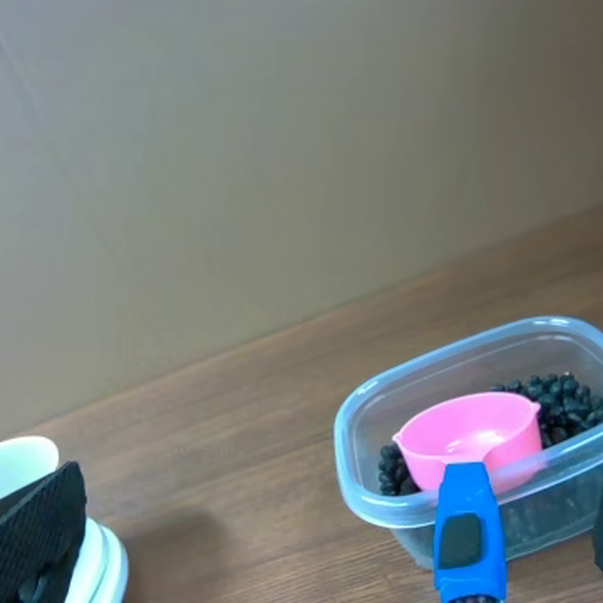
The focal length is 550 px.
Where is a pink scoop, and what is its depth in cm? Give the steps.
Position in the image: (476, 427)
Edge pixels: (397, 443), (540, 443)
Span in the image = 540 − 397 = 143 px
Real span ≈ 7.3 cm
Depth = focal length × real span / span in the image = 550 × 7.3 / 143 = 28.1 cm
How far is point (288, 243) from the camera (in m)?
0.605
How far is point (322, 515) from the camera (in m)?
0.361
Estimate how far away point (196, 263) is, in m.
0.605
